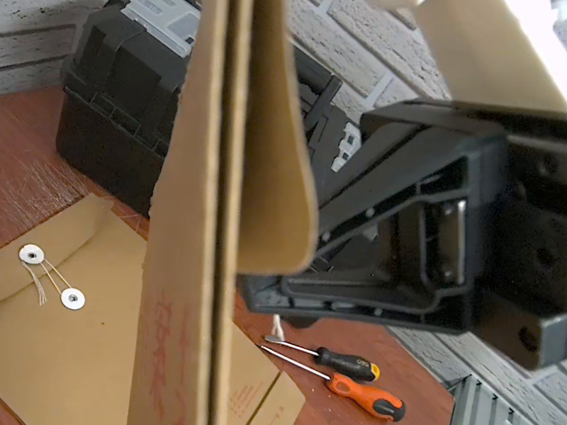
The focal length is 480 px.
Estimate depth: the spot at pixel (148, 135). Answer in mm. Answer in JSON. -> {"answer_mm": 529}
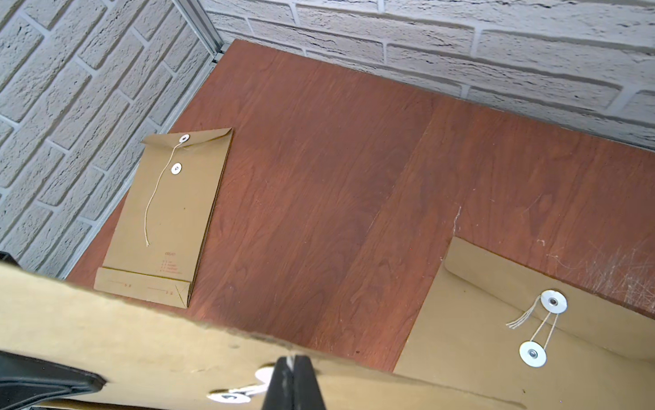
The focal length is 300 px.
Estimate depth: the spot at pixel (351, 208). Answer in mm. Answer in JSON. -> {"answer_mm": 477}
